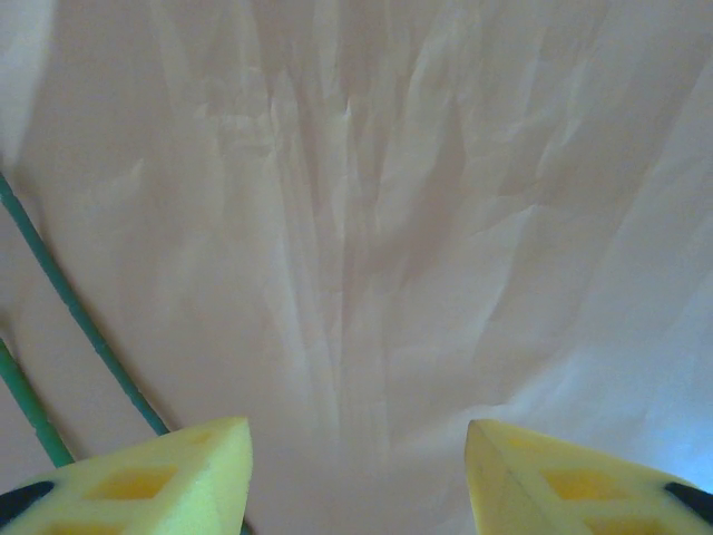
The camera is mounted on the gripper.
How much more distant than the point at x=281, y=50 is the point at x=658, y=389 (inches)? 1.0 inches
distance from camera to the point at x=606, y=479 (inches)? 2.7 inches
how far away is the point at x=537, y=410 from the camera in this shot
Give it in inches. 5.6 inches
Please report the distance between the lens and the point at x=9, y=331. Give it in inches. 6.0 inches
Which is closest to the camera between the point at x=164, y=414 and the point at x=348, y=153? the point at x=348, y=153
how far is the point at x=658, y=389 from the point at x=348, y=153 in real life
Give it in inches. 4.7 inches
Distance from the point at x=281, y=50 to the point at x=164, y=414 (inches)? 5.0 inches
